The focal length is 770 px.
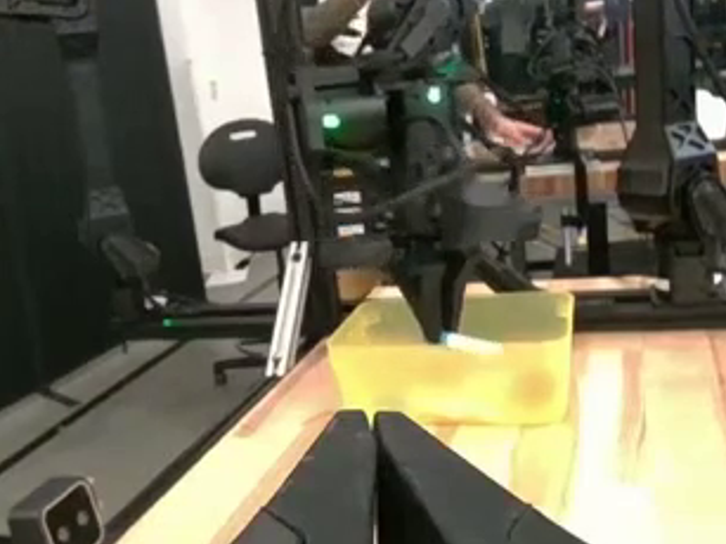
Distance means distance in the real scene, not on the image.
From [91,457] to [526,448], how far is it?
2.08 meters

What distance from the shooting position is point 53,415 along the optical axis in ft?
8.94

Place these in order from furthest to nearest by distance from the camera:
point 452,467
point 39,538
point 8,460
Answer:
point 8,460
point 39,538
point 452,467

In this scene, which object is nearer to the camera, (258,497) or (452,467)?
(452,467)

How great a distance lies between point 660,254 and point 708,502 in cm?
33.2

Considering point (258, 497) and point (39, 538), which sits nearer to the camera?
point (39, 538)

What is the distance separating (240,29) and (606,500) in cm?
354.4

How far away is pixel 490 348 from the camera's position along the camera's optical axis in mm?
557

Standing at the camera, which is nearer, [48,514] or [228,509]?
[48,514]

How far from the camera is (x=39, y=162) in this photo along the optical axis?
2854 millimetres

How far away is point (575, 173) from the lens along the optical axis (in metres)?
1.65

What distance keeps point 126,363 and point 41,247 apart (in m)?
0.64

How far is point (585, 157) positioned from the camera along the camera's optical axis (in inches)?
66.84

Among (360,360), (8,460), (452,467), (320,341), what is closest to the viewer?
(452,467)

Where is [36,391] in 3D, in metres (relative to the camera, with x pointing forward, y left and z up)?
(2.782, 1.224, -0.446)

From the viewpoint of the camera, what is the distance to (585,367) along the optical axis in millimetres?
659

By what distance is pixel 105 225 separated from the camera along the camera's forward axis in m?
0.80

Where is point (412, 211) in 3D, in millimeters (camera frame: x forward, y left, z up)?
(589, -36, 45)

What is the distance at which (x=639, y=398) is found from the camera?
59.2 cm

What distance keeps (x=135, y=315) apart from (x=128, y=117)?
262.2 cm

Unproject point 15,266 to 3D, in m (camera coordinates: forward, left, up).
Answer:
(2.735, 1.270, 0.022)

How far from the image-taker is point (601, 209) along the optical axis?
1.64 m

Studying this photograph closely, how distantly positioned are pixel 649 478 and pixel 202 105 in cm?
345.6
